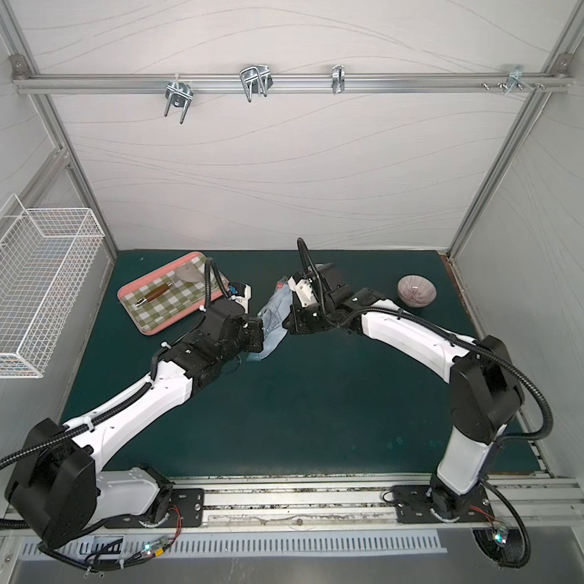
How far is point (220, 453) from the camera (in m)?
0.827
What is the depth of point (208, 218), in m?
1.154
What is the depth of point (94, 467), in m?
0.417
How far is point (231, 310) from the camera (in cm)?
63.0
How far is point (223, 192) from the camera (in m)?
1.091
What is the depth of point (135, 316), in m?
1.057
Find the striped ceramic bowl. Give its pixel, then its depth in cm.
(415, 291), 111.6 cm
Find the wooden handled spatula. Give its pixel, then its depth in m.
(188, 271), 1.157 m
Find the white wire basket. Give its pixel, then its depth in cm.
(34, 264), 77.0 cm
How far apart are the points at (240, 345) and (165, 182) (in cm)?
60.7
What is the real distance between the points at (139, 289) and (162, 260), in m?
0.138
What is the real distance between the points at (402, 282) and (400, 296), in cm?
6.0
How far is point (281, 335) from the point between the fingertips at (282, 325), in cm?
2.7
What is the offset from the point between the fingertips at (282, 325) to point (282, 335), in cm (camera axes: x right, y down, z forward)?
-0.1, 2.2, -2.4
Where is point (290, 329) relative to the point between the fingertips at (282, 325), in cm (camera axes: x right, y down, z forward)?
1.4, -0.2, -9.5
